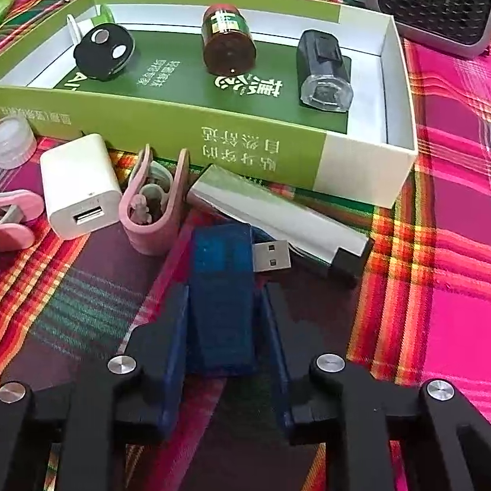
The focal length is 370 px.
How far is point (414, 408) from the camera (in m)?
0.064
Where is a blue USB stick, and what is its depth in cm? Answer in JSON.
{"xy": [223, 273], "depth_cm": 11.7}
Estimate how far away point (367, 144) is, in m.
0.128
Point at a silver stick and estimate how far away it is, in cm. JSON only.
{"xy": [276, 213], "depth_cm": 13.9}
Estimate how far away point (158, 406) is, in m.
0.068
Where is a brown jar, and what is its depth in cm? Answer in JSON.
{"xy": [227, 37], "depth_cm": 19.3}
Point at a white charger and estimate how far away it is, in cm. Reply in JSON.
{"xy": [80, 185], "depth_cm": 13.9}
